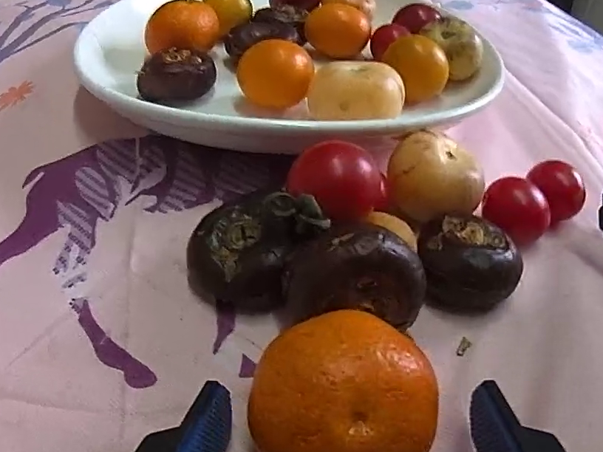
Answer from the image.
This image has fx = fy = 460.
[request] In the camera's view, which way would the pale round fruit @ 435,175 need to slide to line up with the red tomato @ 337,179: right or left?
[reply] left
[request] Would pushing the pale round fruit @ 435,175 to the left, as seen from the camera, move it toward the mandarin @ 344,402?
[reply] yes
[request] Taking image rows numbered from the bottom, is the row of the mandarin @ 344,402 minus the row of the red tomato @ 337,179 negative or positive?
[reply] negative
